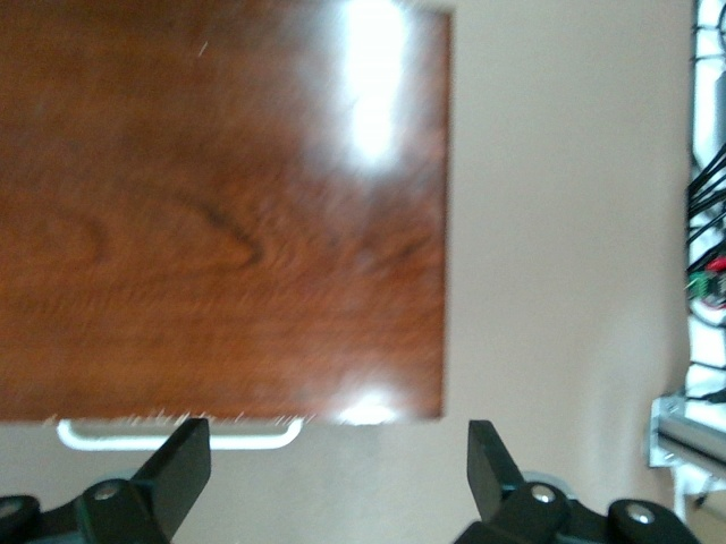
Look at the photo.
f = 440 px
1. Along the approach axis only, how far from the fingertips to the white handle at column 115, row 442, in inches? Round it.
5
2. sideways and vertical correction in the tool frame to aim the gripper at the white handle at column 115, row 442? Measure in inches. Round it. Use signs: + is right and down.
(-7, 3)
